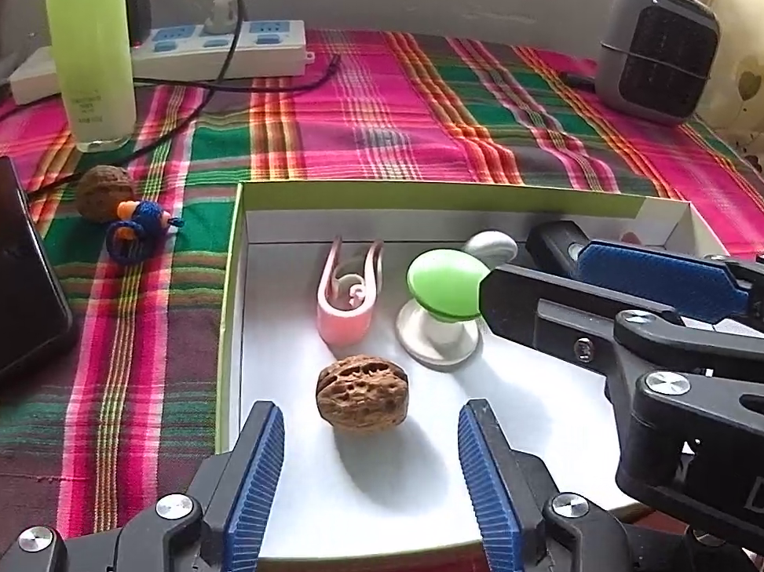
Query: How wide does the hand have to open to take the wrinkled brown walnut at column 363, row 392?
(1) 29 mm
(2) 18 mm
Result: (1) 29 mm
Query: How far from the camera would you say the wrinkled brown walnut at column 363, row 392 is?
(1) 269 mm
(2) 78 mm
(3) 145 mm
Result: (3) 145 mm
